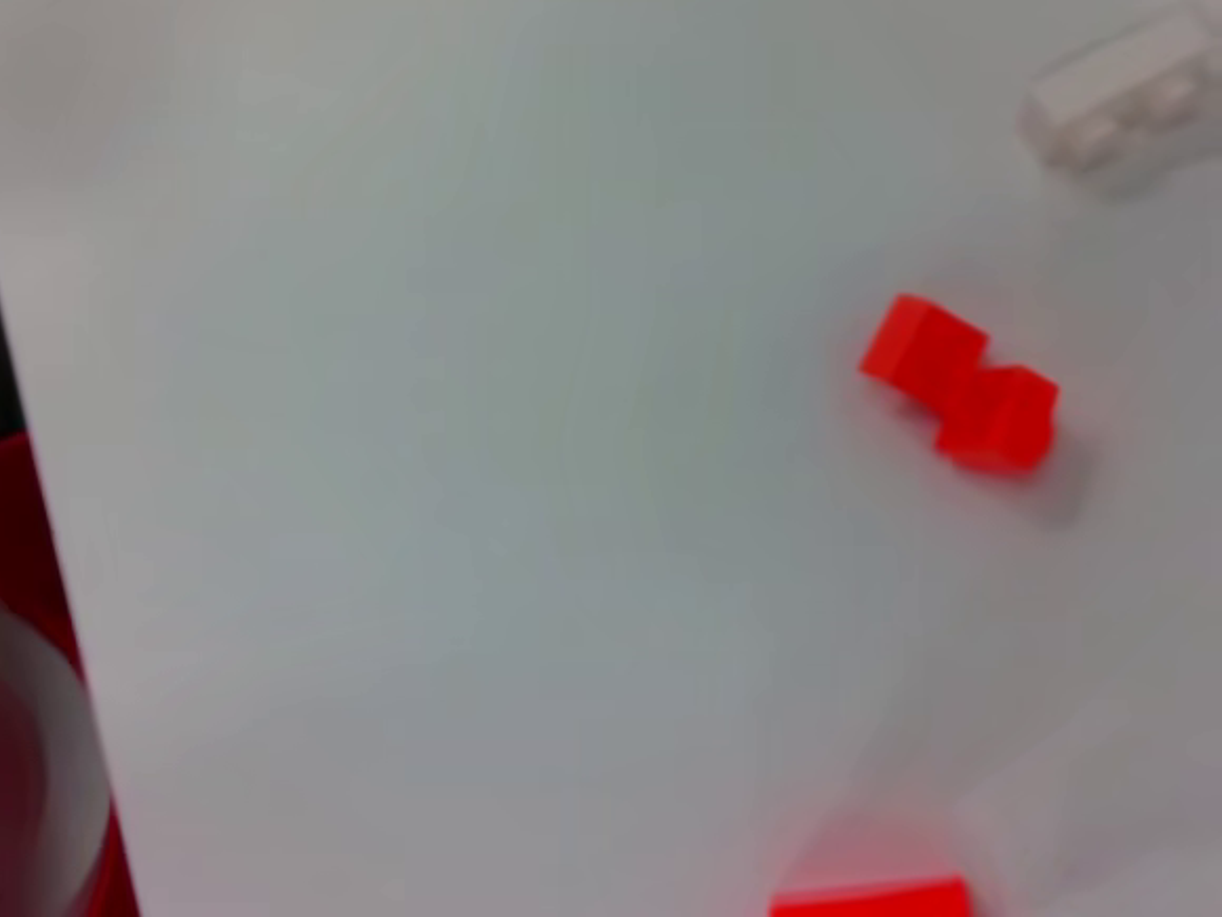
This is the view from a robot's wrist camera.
I need the width of the red block near (923, 353). [cm] Roughly is fine. Say it as you would aloud.
Answer: two centimetres
So how far is the white block near (1140, 83) from the red block near (923, 353) in cm? Roughly is fine. Say it as you would aloud.
Answer: six centimetres
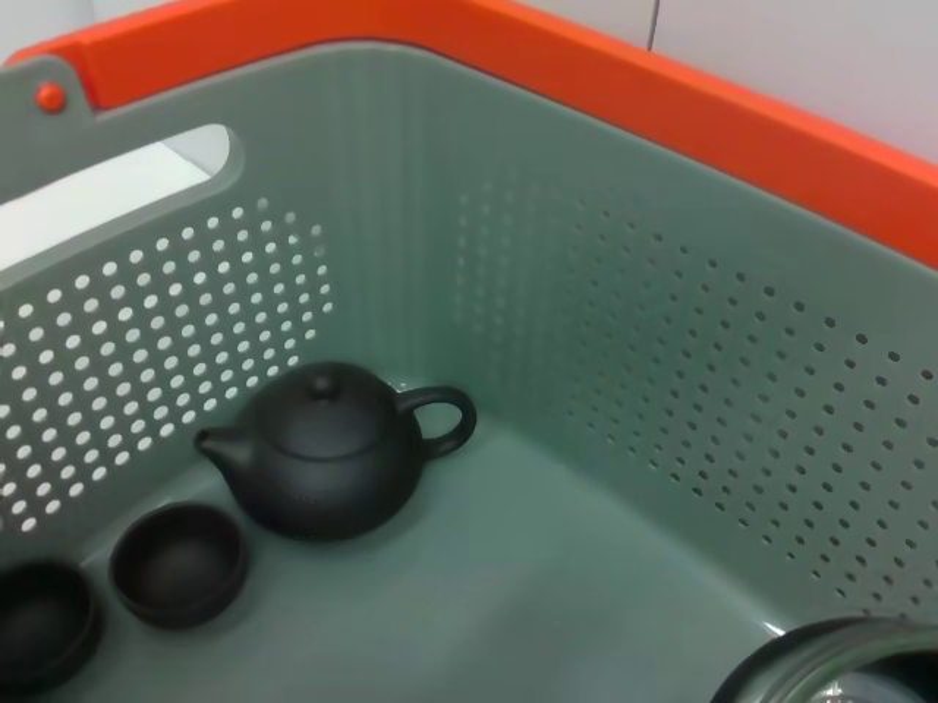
I need the width of the black teapot. [cm] Roughly is fine. Say it as you would aloud.
Answer: nine centimetres
